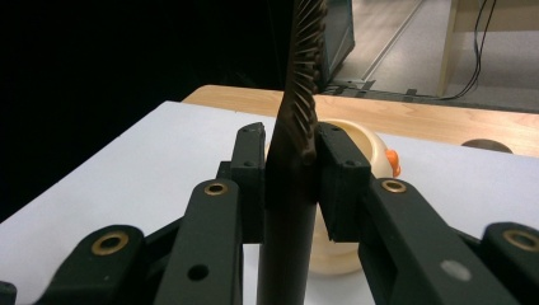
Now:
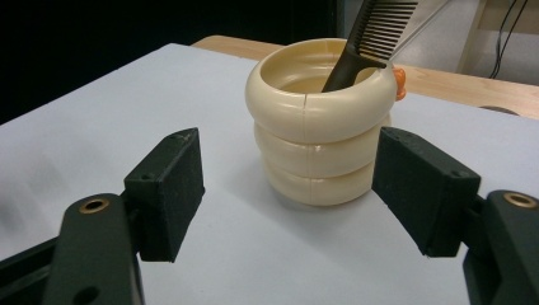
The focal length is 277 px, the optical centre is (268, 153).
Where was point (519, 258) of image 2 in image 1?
on the gripper
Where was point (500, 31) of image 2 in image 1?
[475, 31]
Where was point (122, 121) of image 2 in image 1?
[132, 195]
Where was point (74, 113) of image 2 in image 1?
[84, 191]
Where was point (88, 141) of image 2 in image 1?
[102, 222]
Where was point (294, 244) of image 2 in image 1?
out of view
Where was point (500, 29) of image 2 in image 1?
[474, 30]
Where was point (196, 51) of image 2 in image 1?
[191, 108]
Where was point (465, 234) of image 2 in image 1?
on the gripper
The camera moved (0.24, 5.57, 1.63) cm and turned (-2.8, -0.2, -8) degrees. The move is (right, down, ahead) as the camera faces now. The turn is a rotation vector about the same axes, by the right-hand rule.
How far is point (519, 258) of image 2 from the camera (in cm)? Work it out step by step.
In image 1: it moves with the camera, so can't triangulate
Depth by eye: about 5.3 cm
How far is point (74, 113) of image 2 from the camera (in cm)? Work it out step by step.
In image 1: (84, 191)
Lens distortion: small
Corrected for the turn = (84, 191) rotated by (2.8, 0.2, 8) degrees = (83, 152)
Parallax in y = 152 - 113 = 39 px
Pixels from centre = 152 - 153 = -1 px
Depth = (focal length * move down - pixels from centre * move ahead) / parallax = (277 * 5.57 - (-1) * 1.63) / 39 = (1542.89 - (-1.63)) / 39 = 1544.52 / 39 = 39.6 cm
